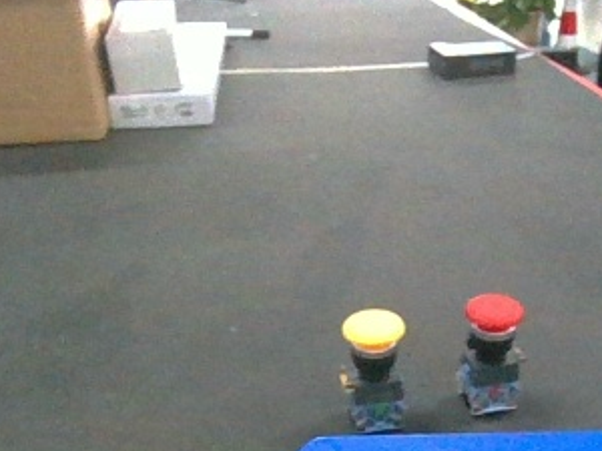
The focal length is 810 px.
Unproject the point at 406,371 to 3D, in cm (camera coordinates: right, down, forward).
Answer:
(7.8, 10.9, 59.4)

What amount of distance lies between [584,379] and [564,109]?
75.0 centimetres

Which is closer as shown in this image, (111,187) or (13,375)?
(13,375)

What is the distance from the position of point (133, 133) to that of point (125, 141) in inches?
1.19

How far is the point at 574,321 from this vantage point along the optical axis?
651 millimetres

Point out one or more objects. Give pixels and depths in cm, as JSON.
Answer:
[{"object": "dark belt", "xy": [67, 365], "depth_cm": 64.2}]

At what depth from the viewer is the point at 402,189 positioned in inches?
37.68

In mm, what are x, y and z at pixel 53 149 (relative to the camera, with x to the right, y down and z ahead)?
(-316, -94, 1138)

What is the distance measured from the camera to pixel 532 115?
1.214m

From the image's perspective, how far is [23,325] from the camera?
710 millimetres

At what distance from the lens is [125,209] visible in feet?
3.076

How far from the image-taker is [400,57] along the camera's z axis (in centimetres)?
158.5

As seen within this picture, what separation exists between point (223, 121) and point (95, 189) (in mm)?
282

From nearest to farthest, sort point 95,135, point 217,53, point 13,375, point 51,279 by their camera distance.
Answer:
1. point 13,375
2. point 51,279
3. point 95,135
4. point 217,53

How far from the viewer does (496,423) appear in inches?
20.59

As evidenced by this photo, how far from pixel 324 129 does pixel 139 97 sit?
254 millimetres

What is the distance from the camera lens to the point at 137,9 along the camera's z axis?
4.472 feet

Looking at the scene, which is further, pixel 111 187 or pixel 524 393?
pixel 111 187
